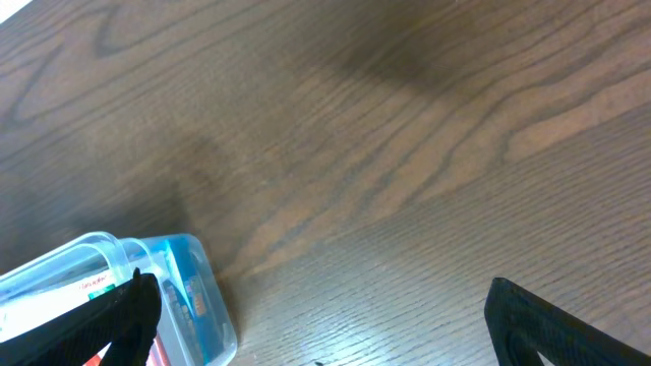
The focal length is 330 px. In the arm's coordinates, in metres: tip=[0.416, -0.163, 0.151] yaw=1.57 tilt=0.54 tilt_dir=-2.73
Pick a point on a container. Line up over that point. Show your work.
Container: at (89, 265)
Spot straight below the gripper: (373, 240)
Error right in the image ≈ -0.183 m
Error up in the image ≈ -0.014 m
Image right, in the arm's axes = (cos(yaw), sin(yaw)) = (cos(1.57), sin(1.57)) = (0.001, 1.000)
Image up, in the arm's axes = (-sin(yaw), cos(yaw)) = (-1.000, 0.001)
Move = error right × image right + error up × image up = -0.183 × (0.001, 1.000) + (-0.014) × (-1.000, 0.001) = (0.014, -0.183) m
Goal = tip + move = (0.416, -0.163) + (0.014, -0.183) = (0.430, -0.346) m
Length of the move = √(0.014² + (-0.183)²) = 0.184 m
Lined up before moving (within 0.02 m)? 0.184 ≥ 0.02, so no
